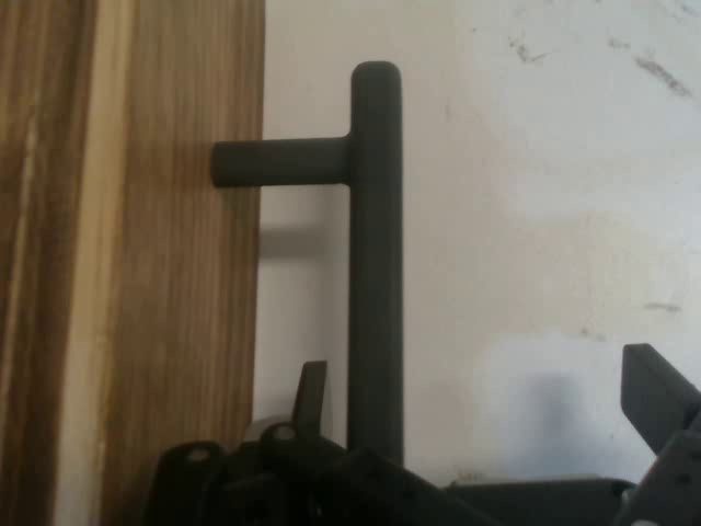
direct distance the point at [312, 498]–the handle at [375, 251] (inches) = 2.9
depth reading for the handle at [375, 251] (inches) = 6.8
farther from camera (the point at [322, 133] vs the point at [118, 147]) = point at [322, 133]
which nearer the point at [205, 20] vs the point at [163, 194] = point at [163, 194]
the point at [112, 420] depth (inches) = 5.2
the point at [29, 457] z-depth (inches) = 4.7
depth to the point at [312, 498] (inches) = 4.5
